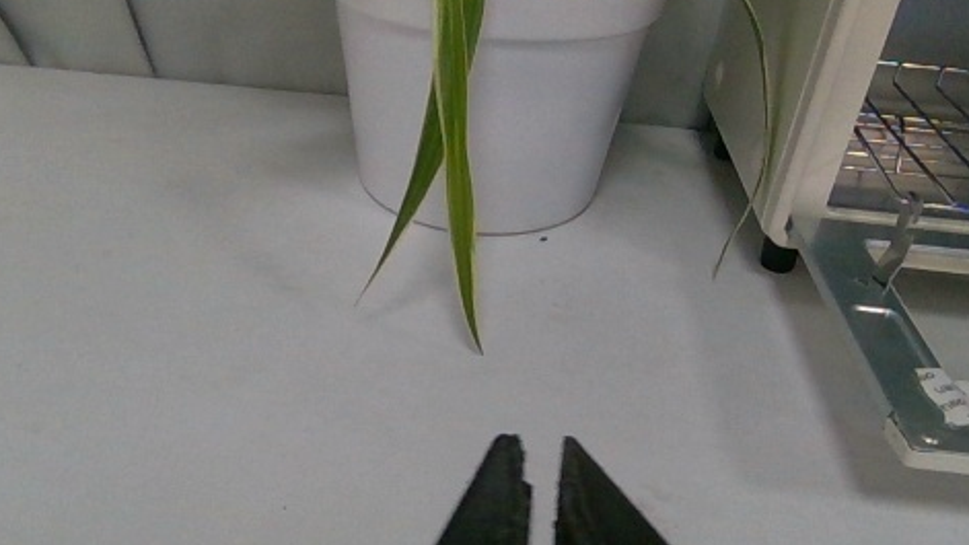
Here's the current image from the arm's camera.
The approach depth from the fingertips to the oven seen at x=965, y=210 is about 10.4 inches.
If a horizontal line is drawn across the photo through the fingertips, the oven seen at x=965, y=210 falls above it.
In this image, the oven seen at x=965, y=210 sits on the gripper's right.
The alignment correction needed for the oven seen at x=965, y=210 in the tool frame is 8.8 inches right and 3.0 inches down.
